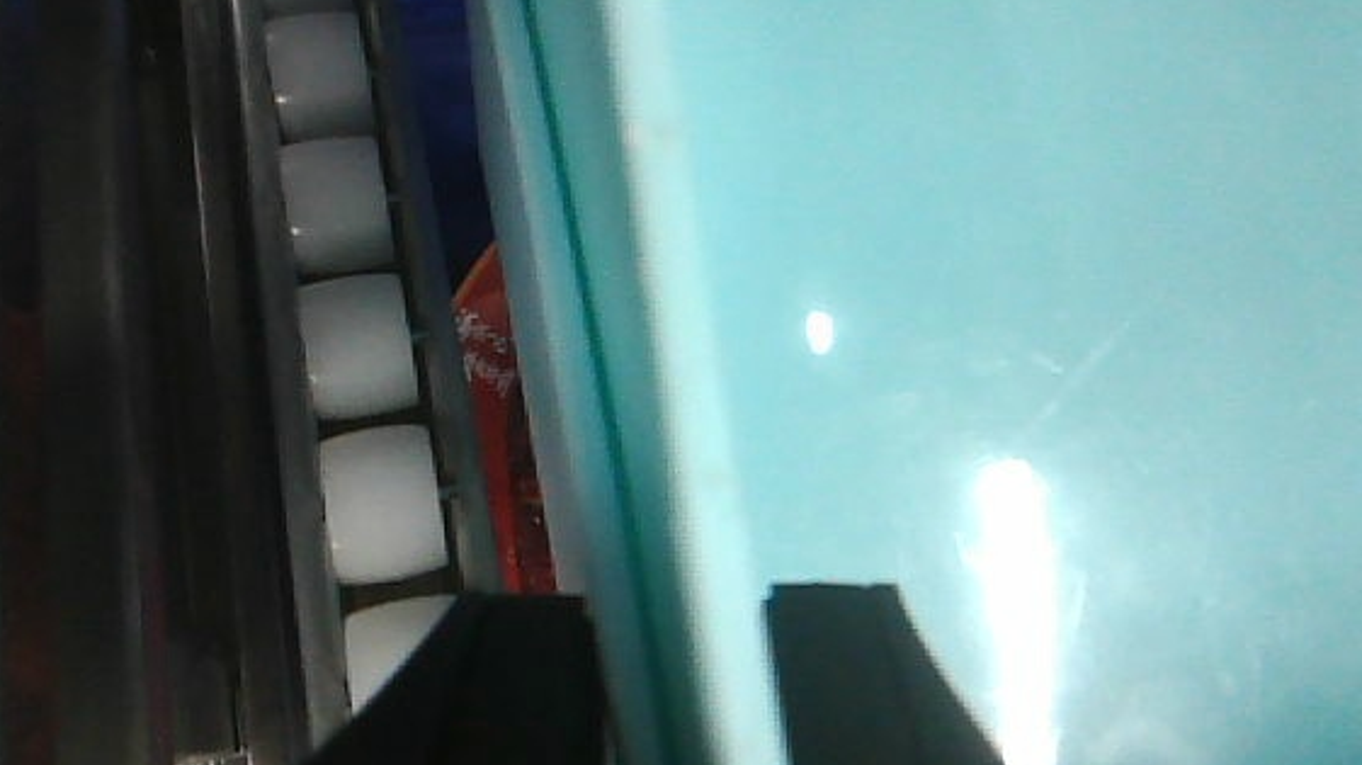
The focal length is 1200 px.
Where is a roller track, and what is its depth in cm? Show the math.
Position in the image: (343, 304)
Opposite edges: (252, 269), (435, 239)
Span in the image = sqrt((435 - 252)**2 + (269 - 239)**2) = 185 px
Actual span ~ 4.0 cm
Distance = focal length * actual span / span in the image = 1200 * 4.0 / 185 = 25.9 cm
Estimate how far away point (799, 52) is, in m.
0.197
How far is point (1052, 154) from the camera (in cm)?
20.3
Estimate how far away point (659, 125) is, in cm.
9.5
